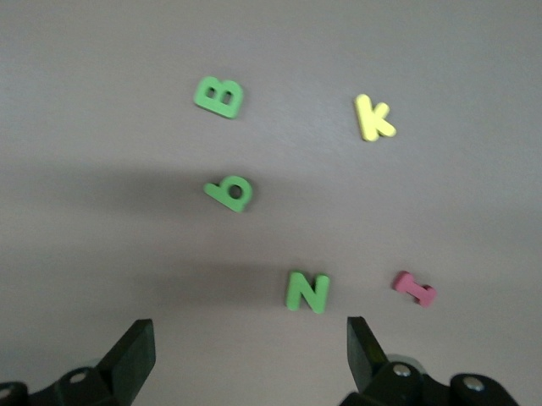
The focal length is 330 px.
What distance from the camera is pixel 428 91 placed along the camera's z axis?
24.2 centimetres

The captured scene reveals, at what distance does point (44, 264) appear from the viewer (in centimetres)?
24.9

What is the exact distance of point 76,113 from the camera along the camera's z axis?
234 millimetres

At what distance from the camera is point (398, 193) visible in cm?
25.2

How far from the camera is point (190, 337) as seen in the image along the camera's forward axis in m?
0.262

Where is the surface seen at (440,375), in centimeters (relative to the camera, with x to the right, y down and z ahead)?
(14.3, 14.6, 27.6)

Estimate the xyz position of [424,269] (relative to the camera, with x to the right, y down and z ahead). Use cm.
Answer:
(12.2, 5.2, 26.2)

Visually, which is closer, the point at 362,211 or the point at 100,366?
the point at 100,366

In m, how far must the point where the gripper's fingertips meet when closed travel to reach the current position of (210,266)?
0.099

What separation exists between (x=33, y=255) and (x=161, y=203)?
10.7 cm

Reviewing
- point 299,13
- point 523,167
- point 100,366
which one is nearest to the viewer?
point 100,366

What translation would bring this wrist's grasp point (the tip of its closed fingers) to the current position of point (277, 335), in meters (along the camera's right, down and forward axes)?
(0.015, 0.046, 0.101)

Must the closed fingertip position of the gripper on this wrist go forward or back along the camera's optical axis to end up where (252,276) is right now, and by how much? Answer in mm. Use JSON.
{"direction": "forward", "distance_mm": 93}

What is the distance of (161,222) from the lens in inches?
9.76

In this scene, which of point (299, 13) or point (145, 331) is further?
point (299, 13)

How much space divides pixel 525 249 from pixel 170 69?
0.310 m

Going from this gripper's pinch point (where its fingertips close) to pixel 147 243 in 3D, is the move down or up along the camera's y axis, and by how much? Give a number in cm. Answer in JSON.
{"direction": "up", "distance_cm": 3.0}

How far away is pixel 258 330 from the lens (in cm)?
26.3

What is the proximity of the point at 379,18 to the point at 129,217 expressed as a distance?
0.235m

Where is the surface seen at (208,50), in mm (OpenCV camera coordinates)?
(-46, -110, 232)

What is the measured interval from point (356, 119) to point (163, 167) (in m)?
0.148

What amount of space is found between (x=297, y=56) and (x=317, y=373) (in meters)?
0.251

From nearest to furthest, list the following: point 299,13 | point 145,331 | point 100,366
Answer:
point 100,366 < point 145,331 < point 299,13

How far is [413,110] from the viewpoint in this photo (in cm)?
24.4

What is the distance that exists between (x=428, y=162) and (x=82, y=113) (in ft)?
0.849

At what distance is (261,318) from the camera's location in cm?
26.2

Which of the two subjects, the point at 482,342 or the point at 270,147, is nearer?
the point at 270,147
